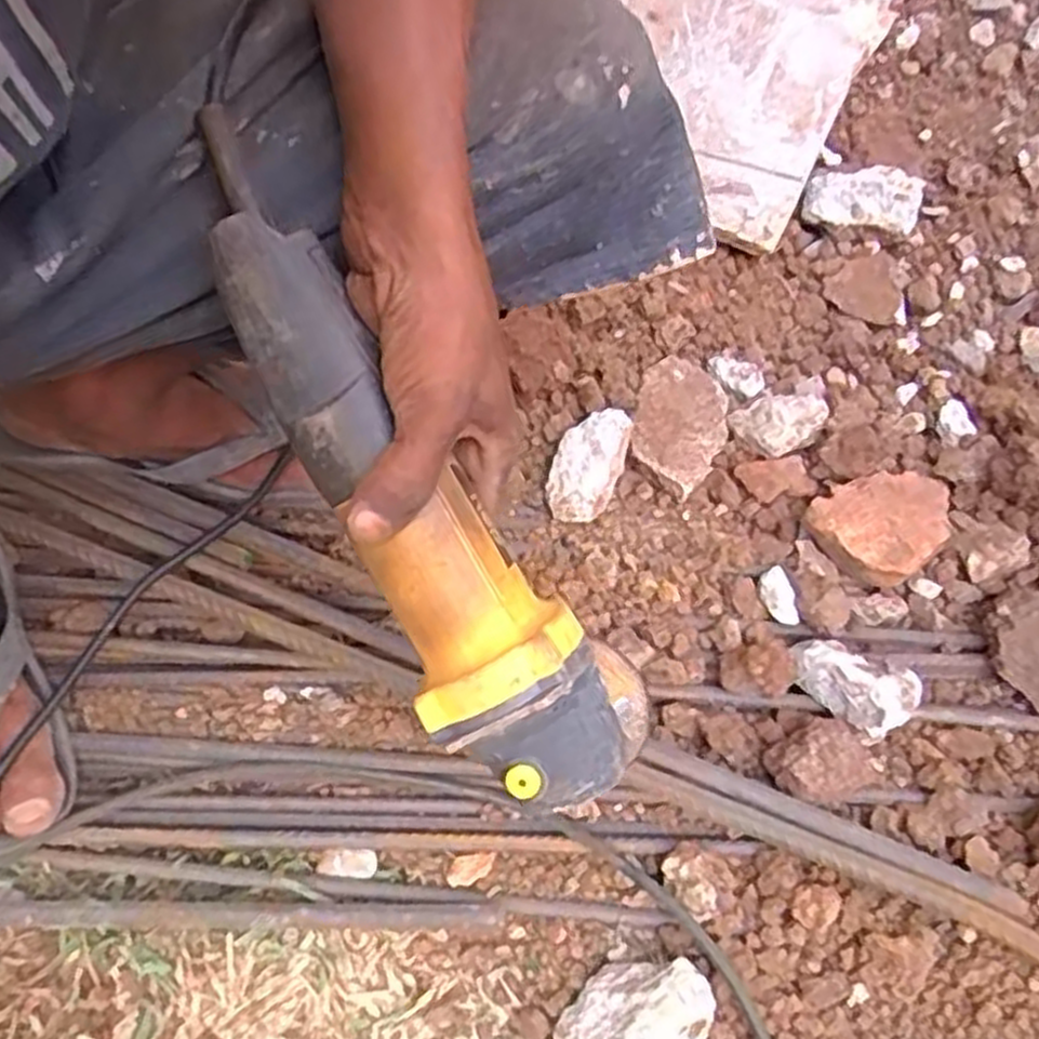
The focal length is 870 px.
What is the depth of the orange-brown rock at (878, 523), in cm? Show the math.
Opposite edges: (804, 525), (951, 526)
Actual span ≈ 10.0 cm
Apparent span = √((951 − 804)² + (526 − 525)²) = 147 px
Depth = focal length × actual span ÷ apparent span = 870 × 10.0 ÷ 147 = 59.2 cm
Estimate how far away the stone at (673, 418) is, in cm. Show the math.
Opposite edges: (682, 358), (682, 499)
Actual span ≈ 10.5 cm
Apparent span = 499 − 358 = 141 px
Depth = focal length × actual span ÷ apparent span = 870 × 10.5 ÷ 141 = 64.8 cm
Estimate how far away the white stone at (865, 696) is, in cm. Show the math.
Opposite edges: (792, 654), (920, 704)
Actual span ≈ 8.5 cm
Apparent span = √((920 − 792)² + (704 − 654)²) = 137 px
Depth = focal length × actual span ÷ apparent span = 870 × 8.5 ÷ 137 = 54.0 cm
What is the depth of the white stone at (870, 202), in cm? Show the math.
Opposite edges: (804, 192), (921, 206)
Actual span ≈ 8.9 cm
Apparent span = √((921 − 804)² + (206 − 192)²) = 118 px
Depth = focal length × actual span ÷ apparent span = 870 × 8.9 ÷ 118 = 65.6 cm
